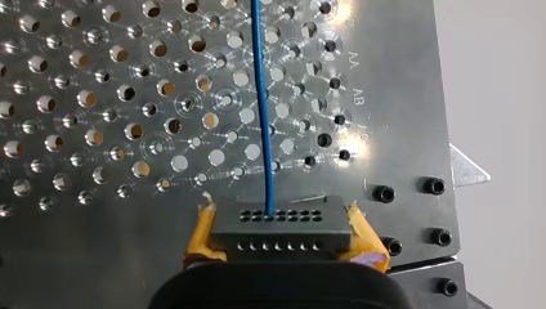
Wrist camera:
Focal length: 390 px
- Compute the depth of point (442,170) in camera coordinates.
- 22.4 cm
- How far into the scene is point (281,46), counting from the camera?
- 20.9 cm
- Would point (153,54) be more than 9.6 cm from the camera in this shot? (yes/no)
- Yes
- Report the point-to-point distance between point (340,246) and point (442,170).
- 14.4 cm
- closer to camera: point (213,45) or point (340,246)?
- Point (340,246)
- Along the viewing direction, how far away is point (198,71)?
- 20.5 cm
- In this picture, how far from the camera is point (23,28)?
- 19.4 cm
